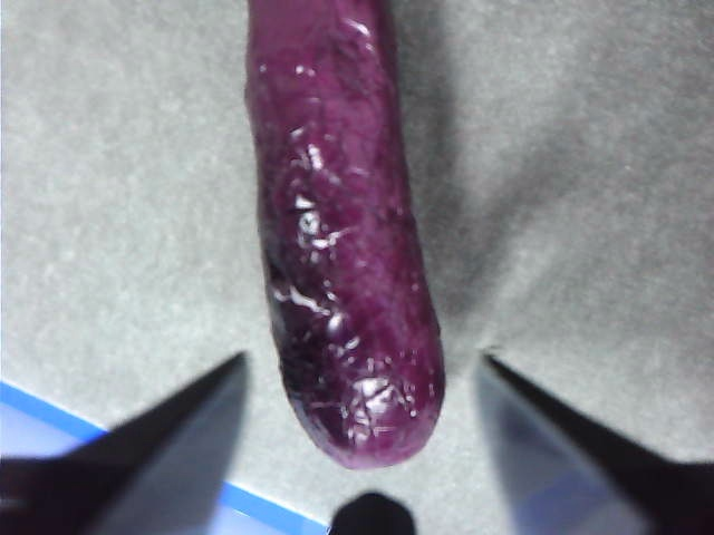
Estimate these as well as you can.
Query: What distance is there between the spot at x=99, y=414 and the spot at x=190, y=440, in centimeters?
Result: approx. 9.7 cm
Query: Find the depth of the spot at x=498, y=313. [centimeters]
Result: approx. 14.5 cm
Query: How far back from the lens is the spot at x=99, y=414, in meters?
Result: approx. 0.170 m
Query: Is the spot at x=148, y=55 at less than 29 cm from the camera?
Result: yes
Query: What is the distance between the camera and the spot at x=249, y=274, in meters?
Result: approx. 0.150 m
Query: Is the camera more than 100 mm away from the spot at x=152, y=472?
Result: no
